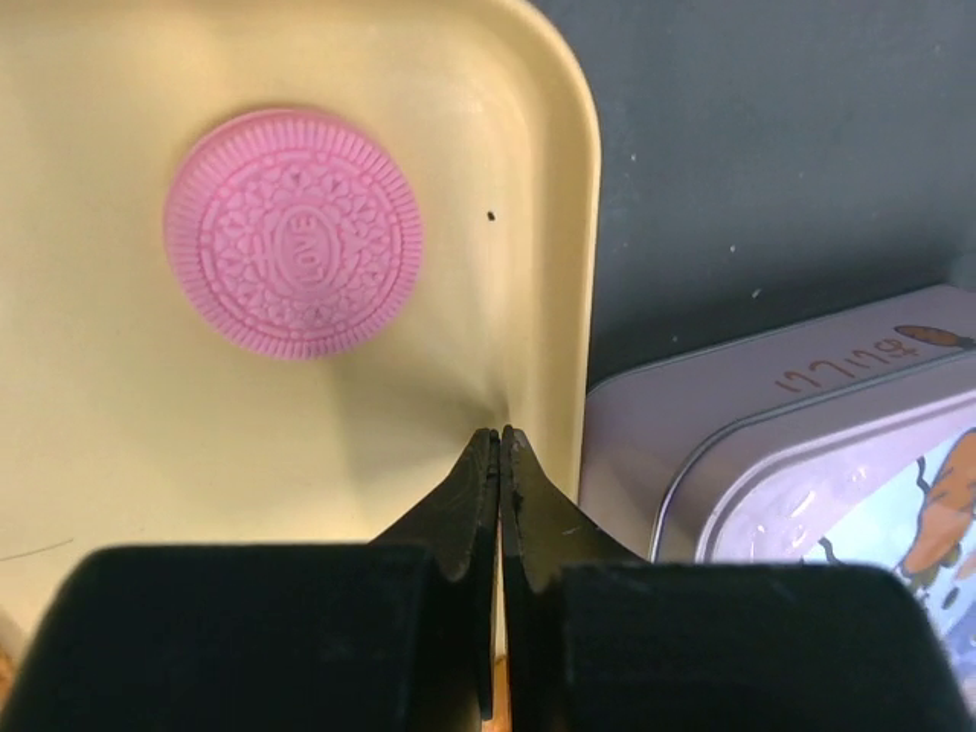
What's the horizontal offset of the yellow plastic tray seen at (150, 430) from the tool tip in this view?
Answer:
6.7cm left.
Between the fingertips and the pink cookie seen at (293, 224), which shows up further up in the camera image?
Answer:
The pink cookie seen at (293, 224).
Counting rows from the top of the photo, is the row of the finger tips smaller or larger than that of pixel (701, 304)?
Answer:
Larger.
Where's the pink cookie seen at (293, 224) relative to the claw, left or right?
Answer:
Left.
